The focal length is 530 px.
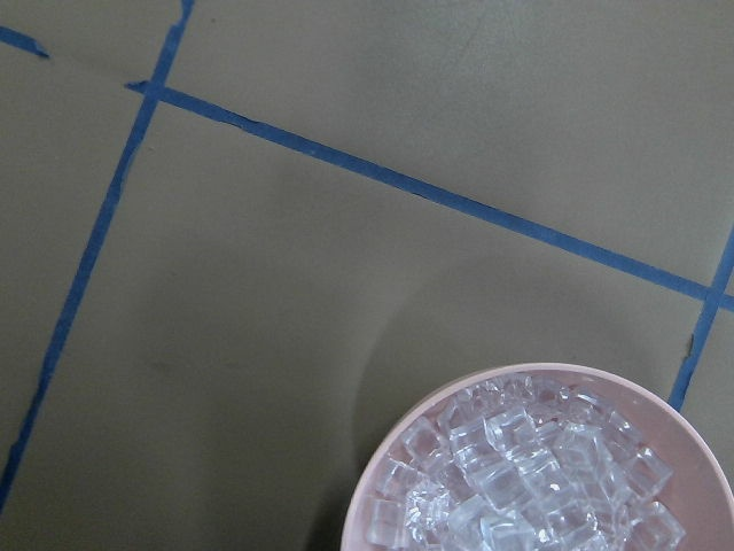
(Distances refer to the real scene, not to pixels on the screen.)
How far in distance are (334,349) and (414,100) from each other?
17.6 centimetres

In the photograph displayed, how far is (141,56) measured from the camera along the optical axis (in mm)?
354

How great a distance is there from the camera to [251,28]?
35.5 centimetres

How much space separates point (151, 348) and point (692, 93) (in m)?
0.40

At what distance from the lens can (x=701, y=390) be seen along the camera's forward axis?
36.2cm

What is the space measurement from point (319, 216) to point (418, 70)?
0.12 metres

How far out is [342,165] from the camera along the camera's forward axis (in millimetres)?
357

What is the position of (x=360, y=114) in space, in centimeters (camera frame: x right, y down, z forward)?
(-0.5, -10.7, 35.6)

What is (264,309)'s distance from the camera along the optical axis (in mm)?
357

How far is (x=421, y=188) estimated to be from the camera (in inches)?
14.07

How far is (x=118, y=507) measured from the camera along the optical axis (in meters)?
0.36

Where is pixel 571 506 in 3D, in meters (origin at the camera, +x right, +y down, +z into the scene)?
(0.116, 0.133, 0.301)

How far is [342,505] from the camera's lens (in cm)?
35.5

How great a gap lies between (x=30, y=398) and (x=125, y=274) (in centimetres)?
10.5

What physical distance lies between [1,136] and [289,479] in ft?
0.98

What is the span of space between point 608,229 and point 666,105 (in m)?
0.09

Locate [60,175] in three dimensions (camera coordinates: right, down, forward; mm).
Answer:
(-206, -66, 354)

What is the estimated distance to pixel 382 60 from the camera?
356 millimetres
